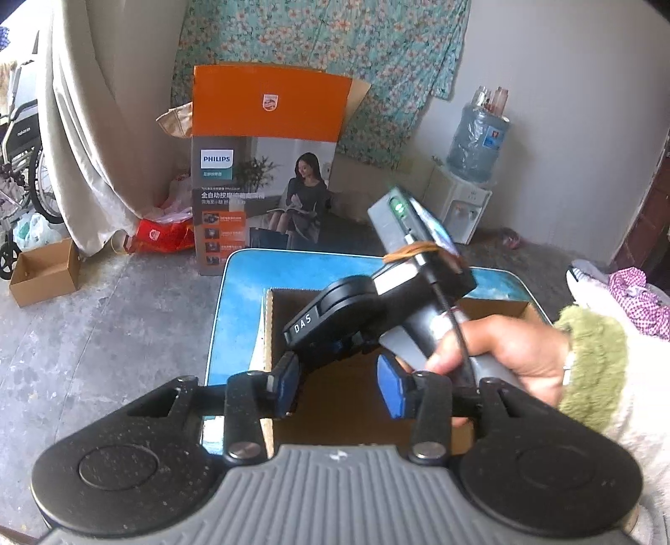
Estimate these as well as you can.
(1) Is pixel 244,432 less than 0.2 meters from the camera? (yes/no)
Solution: yes
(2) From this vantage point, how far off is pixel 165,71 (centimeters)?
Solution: 100.2 centimeters
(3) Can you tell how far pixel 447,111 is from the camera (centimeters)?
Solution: 138.5 centimeters
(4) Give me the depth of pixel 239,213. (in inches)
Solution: 38.5 inches
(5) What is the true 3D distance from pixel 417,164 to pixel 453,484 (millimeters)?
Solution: 1735 millimeters
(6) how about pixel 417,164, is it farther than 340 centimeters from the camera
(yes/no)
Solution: no
